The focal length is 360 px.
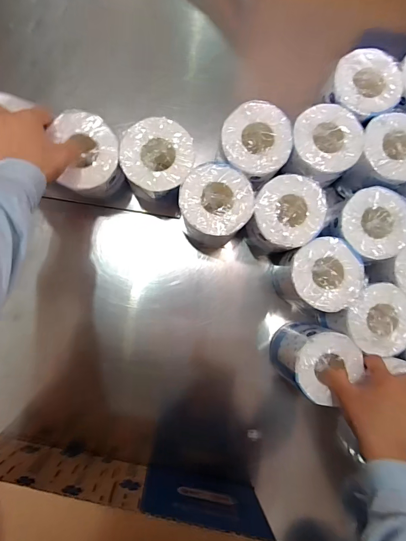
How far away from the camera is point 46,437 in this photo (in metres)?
0.56

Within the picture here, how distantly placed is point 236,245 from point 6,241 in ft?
1.12

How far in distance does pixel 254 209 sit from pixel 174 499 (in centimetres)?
38.4

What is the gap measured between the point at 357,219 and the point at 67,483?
507mm

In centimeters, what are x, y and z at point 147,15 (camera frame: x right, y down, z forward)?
(-9.8, -45.1, 63.5)

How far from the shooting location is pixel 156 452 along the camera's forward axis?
0.59 meters

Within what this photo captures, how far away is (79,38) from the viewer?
60.5 centimetres

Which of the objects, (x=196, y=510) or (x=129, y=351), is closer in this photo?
(x=196, y=510)

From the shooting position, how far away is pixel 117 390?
0.57m

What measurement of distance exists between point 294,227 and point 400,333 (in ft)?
0.65

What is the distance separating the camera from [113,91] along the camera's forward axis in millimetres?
659

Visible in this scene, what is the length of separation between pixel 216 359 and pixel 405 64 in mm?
514

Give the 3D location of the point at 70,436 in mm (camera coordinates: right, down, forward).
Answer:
(-213, 268, 578)

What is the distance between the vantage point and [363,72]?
0.49m

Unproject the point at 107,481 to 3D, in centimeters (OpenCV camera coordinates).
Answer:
(-12.6, 28.0, 47.7)

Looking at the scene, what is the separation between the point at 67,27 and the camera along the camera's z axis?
59.1 centimetres

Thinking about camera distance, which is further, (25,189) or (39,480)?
(39,480)

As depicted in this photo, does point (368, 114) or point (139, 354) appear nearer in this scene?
point (368, 114)

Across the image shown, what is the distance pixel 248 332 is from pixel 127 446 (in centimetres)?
27.0

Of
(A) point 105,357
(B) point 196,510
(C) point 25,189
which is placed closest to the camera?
(C) point 25,189

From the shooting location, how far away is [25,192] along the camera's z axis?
345mm

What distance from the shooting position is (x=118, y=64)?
64.8cm

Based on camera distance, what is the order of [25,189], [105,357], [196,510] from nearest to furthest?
[25,189], [196,510], [105,357]
